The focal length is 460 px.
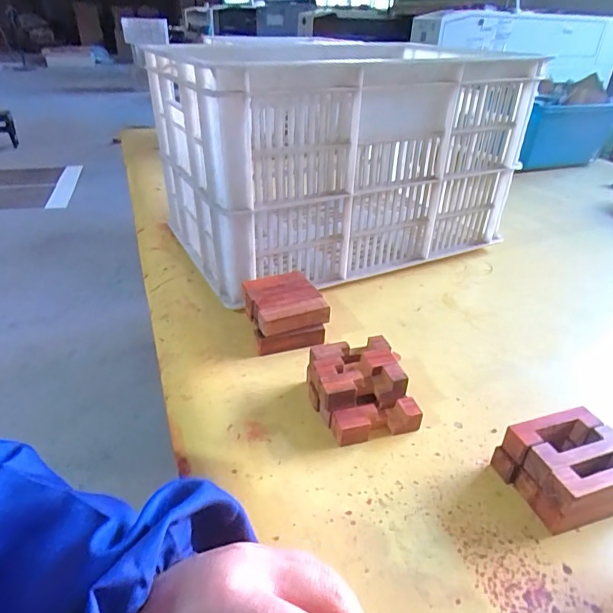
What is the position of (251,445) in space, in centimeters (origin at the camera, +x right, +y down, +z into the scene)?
(-4.6, 11.7, 38.4)

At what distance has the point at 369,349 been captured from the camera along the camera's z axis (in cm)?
43.2

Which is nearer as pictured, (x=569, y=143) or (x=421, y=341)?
(x=421, y=341)

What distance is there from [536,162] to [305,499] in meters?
1.093

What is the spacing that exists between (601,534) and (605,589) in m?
0.044

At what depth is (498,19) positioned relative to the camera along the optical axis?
88.74 inches

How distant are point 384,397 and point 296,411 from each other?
8.1cm

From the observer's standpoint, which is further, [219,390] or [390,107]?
[390,107]

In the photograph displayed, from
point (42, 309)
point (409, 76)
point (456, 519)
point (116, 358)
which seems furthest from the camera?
point (42, 309)

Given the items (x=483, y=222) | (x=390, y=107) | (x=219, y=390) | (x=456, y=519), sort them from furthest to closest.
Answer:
(x=483, y=222)
(x=390, y=107)
(x=219, y=390)
(x=456, y=519)

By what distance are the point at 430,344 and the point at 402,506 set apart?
212 mm

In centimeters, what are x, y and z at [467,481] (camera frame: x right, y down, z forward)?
(12.7, 13.8, 35.9)

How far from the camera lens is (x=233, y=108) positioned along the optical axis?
447 millimetres

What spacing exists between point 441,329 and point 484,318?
0.066 m

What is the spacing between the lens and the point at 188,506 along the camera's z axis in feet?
0.714

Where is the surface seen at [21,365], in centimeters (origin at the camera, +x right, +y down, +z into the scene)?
(-101.1, 20.9, 161.3)

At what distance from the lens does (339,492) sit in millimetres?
349

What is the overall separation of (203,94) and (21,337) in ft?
5.335

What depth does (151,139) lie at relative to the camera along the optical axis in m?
1.185

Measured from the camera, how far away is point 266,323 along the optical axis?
1.534 feet

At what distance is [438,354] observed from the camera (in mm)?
494

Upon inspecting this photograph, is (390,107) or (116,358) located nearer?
(390,107)

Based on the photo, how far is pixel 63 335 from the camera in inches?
67.07
